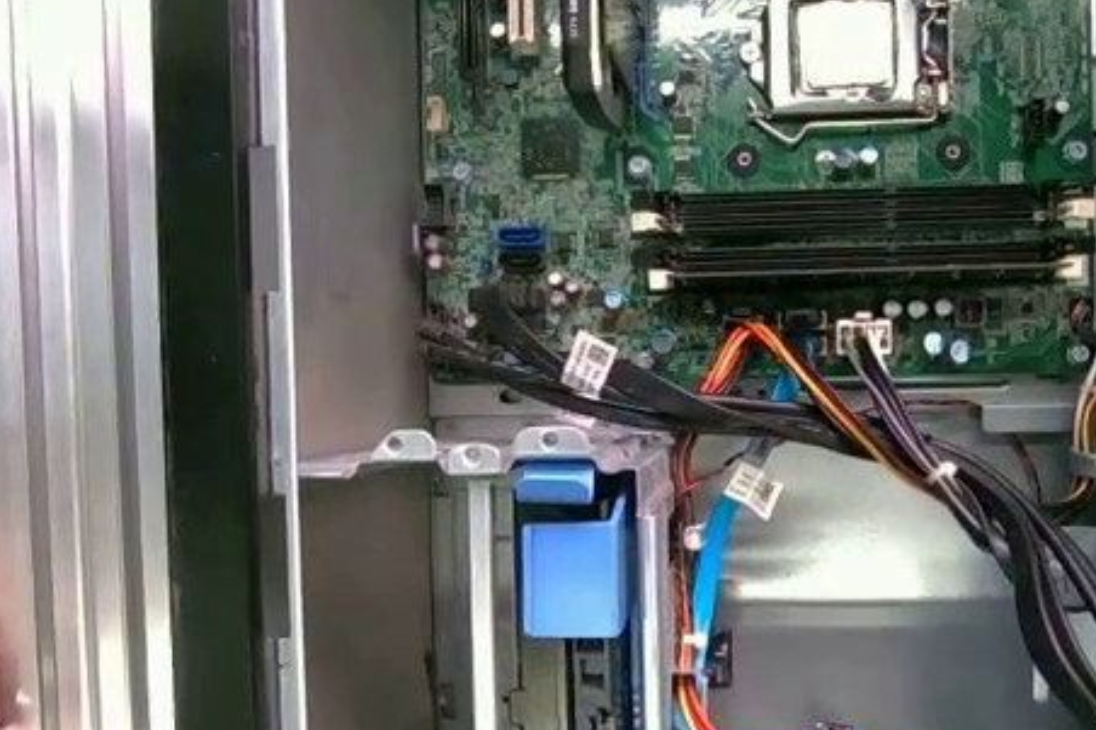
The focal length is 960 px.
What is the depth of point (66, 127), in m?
0.386
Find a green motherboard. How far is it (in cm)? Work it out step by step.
Pixel: (757, 69)
Edge pixels: (425, 100), (1089, 100)
Size in pixels = 1089 − 425 = 664 px
Real size ≈ 24.1 cm
Distance from the camera = focal length × real size ÷ size in pixels = 960 × 24.1 ÷ 664 = 34.8 cm
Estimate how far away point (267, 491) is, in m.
0.209
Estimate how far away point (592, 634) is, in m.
0.217
